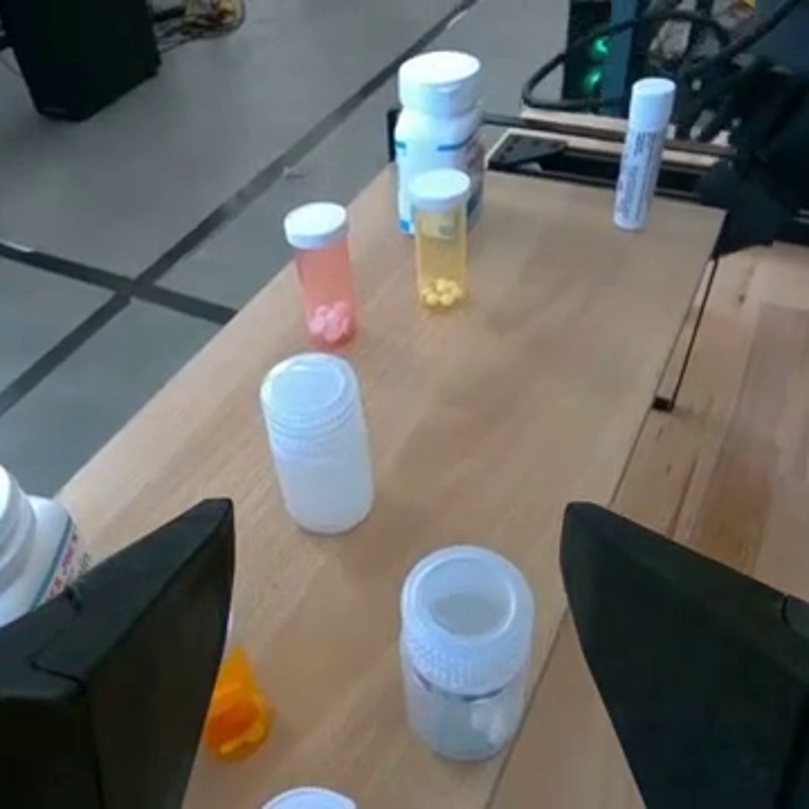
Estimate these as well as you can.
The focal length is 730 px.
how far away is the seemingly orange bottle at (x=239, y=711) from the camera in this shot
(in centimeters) Roughly 21.2 centimeters from the viewpoint.
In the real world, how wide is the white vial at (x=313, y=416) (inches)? Just about 1.3 inches.
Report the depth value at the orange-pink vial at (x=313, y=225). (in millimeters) It's roughly 306 millimeters from the lens.
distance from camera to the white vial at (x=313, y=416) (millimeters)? 230 millimeters, roughly.
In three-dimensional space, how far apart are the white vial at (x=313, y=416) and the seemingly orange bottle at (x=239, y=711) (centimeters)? My estimate is 9.0 centimeters.
